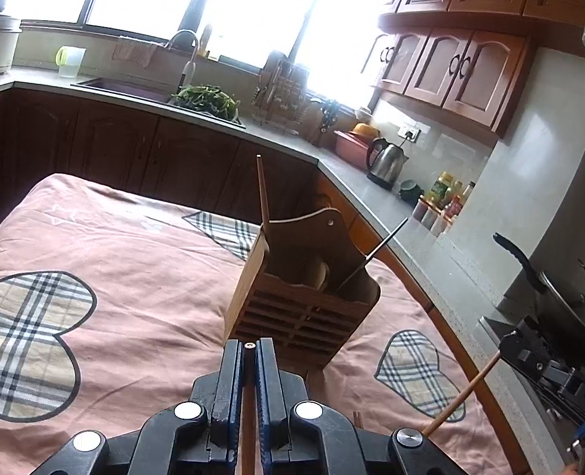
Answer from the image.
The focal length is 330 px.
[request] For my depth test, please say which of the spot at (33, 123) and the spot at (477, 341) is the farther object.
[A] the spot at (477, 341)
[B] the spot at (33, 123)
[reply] B
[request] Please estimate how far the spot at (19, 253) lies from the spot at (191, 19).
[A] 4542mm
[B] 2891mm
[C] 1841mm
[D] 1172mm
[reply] C
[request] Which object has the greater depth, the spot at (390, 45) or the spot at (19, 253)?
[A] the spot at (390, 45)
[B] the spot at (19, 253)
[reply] A
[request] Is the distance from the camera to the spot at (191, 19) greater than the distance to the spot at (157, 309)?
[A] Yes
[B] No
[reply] A
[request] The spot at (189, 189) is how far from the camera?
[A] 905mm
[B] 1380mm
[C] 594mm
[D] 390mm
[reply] B
